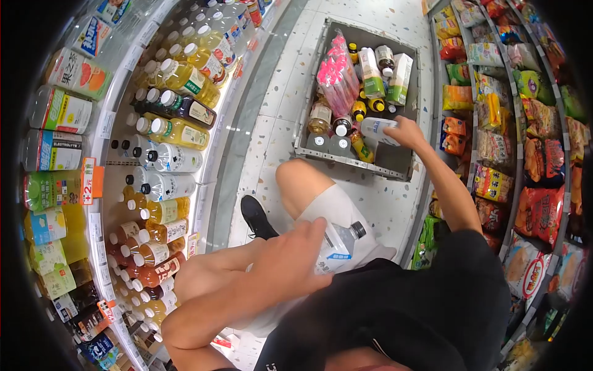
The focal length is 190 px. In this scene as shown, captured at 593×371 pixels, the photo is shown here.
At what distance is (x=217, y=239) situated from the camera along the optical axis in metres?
0.885

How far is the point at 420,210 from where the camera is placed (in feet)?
2.838

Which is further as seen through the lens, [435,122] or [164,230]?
[435,122]

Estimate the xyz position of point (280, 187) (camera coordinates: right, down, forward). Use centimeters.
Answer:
(-8.8, -0.3, 61.8)

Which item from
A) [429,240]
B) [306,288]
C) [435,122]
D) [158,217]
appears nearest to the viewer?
[306,288]

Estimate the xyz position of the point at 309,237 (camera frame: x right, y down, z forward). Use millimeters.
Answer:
(4, 77, 289)

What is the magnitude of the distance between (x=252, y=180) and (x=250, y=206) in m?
0.130

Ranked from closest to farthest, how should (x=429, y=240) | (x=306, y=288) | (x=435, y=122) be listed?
(x=306, y=288) < (x=429, y=240) < (x=435, y=122)

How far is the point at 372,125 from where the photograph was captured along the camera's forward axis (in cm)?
63.5

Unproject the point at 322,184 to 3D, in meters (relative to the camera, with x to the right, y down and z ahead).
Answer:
(0.045, -0.010, 0.566)

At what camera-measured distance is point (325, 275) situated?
0.299m

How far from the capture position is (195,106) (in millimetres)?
443

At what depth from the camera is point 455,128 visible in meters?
0.695

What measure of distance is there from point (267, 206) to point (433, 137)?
943 mm

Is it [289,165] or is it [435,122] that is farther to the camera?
[435,122]

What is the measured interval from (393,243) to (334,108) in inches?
29.02

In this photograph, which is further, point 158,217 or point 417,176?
point 417,176

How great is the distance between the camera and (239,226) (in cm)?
87.0

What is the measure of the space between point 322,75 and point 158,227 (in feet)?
2.186

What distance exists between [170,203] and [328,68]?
634mm

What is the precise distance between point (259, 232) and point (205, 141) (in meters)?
0.428

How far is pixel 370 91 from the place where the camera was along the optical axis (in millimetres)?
640

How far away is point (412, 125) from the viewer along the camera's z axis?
481mm
